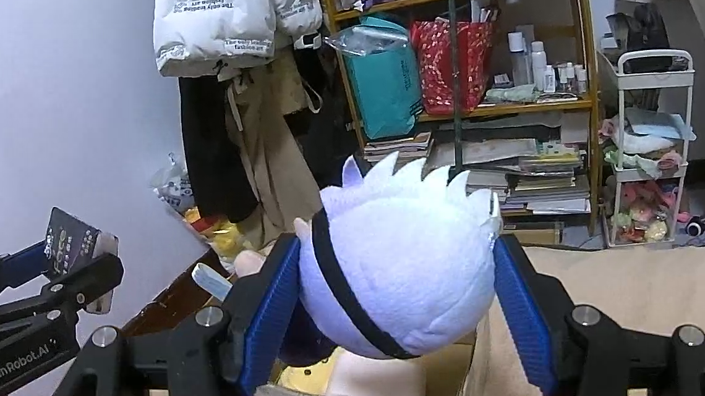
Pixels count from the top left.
**Question:** The white-haired plush doll width in cm? Return JSON.
**Answer:** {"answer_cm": 6}

**Question:** How far is the white-haired plush doll from me, looking through this camera in cm? Return JSON.
**Answer:** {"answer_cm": 10}

